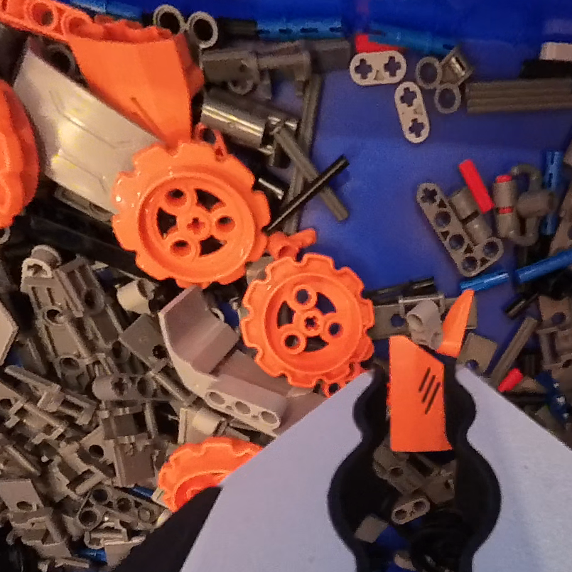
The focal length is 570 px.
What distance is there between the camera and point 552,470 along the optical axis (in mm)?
85

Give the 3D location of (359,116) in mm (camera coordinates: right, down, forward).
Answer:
(24, -47, 183)

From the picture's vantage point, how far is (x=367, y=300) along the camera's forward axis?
0.183 meters

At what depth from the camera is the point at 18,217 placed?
0.184 meters

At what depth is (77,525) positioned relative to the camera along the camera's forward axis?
195 millimetres

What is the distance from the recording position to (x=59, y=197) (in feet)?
0.606

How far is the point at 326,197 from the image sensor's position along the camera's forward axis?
184 millimetres

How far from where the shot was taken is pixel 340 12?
167mm

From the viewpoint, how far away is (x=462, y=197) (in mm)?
177

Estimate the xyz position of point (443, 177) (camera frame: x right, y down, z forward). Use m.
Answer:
(0.050, -0.032, 0.184)

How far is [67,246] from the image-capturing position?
186 millimetres
